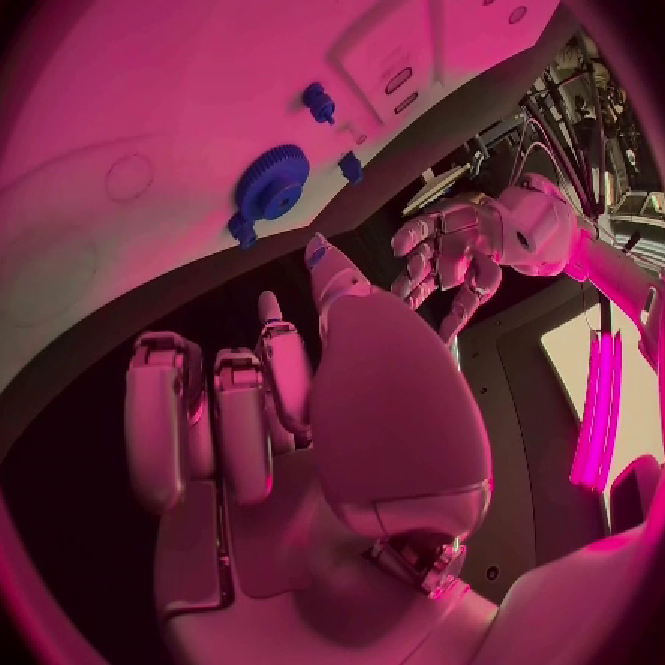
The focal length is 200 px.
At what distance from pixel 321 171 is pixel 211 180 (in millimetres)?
117

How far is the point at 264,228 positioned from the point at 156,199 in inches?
5.48

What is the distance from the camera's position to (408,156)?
297mm

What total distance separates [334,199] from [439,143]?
0.258 m

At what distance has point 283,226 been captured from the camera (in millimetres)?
245

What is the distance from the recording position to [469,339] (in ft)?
8.163

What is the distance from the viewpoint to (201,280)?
212 millimetres

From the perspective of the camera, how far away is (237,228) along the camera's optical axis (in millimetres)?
144

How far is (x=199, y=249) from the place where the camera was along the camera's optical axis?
0.481 feet

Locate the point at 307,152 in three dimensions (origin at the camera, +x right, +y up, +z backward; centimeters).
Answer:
(-1.9, 11.5, -13.6)

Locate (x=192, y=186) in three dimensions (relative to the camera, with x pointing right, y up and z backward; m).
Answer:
(-0.079, 0.066, -0.086)

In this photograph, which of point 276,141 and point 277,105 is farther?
point 276,141

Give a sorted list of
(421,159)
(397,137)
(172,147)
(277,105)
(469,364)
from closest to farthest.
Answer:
(172,147) → (277,105) → (397,137) → (421,159) → (469,364)

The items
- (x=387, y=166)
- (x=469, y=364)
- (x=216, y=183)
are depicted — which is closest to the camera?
(x=216, y=183)

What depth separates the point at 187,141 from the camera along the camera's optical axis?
61mm

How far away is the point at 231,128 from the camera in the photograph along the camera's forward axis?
0.240ft

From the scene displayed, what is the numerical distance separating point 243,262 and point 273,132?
0.655 feet

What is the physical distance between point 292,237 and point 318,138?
0.211 m

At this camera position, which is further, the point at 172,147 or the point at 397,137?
the point at 397,137

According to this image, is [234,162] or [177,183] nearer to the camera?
[177,183]

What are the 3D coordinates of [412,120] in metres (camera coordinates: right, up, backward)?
(0.092, 0.190, -0.169)

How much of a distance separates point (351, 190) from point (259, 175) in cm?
23.7

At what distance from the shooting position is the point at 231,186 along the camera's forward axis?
4.41 inches
